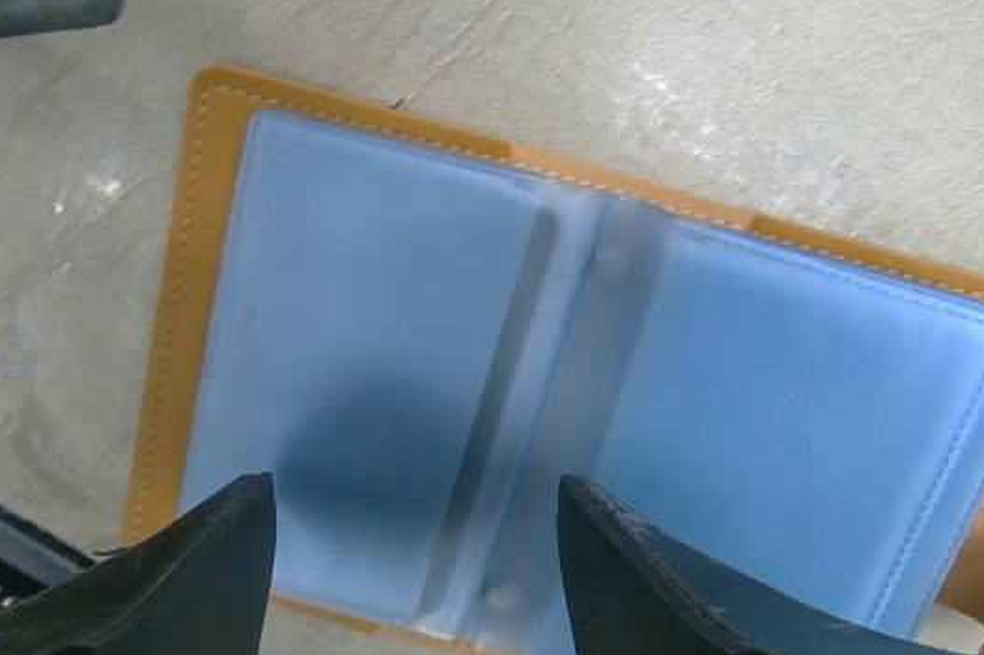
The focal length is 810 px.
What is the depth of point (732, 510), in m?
0.140
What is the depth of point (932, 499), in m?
0.128
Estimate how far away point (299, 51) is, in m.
0.144
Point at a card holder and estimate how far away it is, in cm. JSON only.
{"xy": [484, 329], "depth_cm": 14.7}
